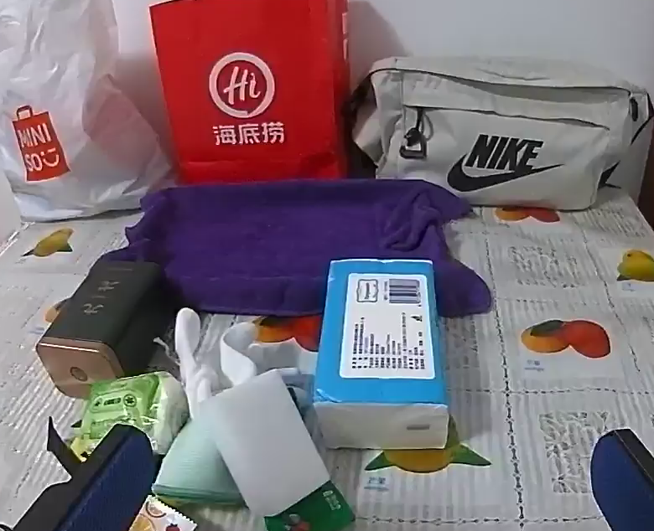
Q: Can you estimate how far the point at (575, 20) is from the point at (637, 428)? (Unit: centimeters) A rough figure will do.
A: 57 centimeters
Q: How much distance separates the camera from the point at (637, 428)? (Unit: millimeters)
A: 335 millimeters
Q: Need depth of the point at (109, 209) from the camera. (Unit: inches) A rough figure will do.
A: 26 inches
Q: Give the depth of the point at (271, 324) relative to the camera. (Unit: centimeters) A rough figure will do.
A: 47 centimeters
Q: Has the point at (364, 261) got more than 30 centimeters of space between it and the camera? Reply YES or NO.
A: YES
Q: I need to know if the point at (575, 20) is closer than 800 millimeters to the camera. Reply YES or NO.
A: YES
